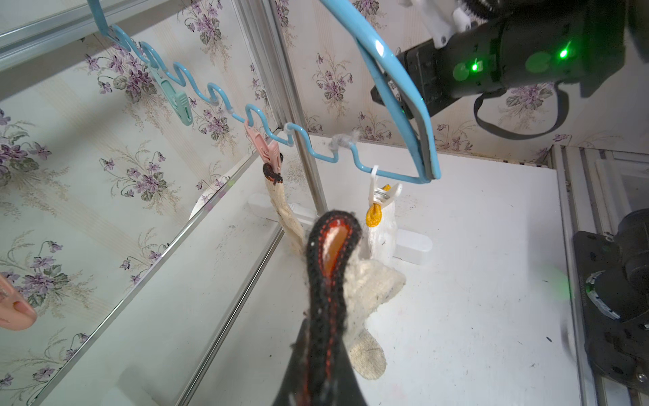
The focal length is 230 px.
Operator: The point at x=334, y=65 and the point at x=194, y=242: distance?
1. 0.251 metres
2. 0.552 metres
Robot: 2. 0.552 metres
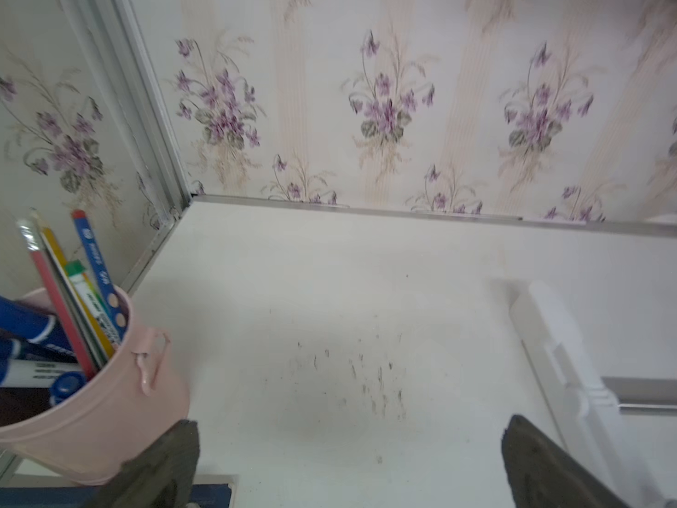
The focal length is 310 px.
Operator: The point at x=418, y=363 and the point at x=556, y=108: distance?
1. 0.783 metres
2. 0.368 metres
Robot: 2. 0.368 metres
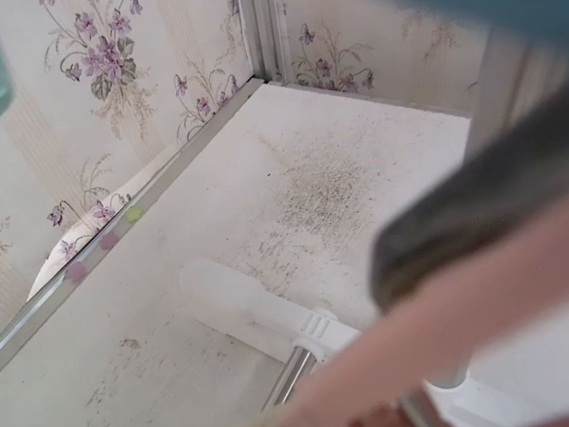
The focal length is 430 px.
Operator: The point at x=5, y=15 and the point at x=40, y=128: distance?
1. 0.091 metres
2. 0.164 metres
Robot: 1. 0.091 metres
